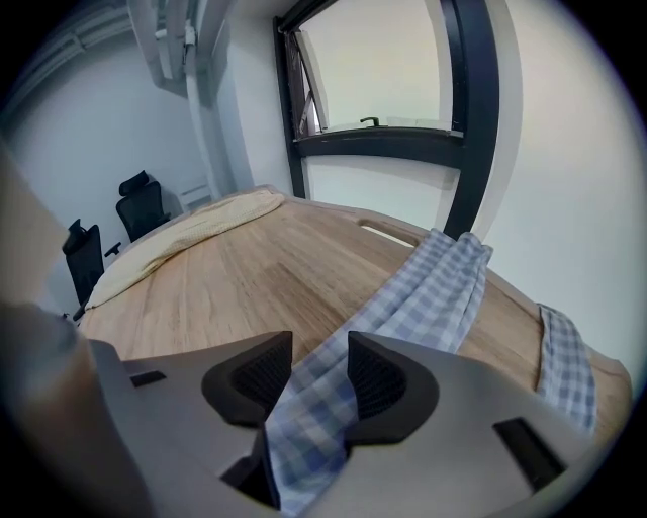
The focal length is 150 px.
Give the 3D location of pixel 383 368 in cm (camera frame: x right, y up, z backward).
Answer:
(3.3, -5.8, -6.5)

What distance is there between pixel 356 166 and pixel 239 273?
680mm

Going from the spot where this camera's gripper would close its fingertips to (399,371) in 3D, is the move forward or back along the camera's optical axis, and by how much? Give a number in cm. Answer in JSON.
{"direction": "back", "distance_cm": 5.2}

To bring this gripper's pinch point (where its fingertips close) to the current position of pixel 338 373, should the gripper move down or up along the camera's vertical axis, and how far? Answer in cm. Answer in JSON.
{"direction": "down", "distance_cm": 3.2}

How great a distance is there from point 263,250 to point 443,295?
252 millimetres

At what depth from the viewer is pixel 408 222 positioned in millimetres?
566

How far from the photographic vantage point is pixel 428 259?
18.7 centimetres

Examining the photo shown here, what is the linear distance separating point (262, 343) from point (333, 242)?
18.0 cm

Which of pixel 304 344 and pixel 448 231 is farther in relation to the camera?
pixel 448 231

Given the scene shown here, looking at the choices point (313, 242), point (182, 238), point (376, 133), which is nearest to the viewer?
point (313, 242)

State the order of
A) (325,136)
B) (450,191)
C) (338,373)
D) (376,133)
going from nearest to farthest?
(338,373) < (450,191) < (376,133) < (325,136)

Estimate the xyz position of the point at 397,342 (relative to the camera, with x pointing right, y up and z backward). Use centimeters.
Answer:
(4.8, -5.4, -8.2)

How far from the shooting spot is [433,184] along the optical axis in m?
0.425

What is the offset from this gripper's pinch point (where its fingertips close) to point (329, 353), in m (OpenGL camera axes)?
(0.014, -0.026, -0.005)

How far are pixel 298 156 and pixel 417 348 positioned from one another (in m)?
1.059

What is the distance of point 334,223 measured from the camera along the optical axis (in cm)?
29.0

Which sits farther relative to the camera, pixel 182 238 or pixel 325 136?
pixel 325 136

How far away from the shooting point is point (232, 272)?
201mm

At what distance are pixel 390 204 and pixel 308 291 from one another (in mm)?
594

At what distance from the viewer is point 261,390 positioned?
0.069 metres

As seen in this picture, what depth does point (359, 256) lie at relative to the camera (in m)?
0.206

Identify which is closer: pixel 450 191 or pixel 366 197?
pixel 450 191

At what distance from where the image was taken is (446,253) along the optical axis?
19.0 cm

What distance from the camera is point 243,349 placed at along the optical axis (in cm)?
7.1

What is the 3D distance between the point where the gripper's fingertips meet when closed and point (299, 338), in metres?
0.029

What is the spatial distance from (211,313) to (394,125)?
897 millimetres

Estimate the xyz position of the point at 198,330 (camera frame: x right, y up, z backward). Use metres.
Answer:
(-0.131, -0.081, -0.131)
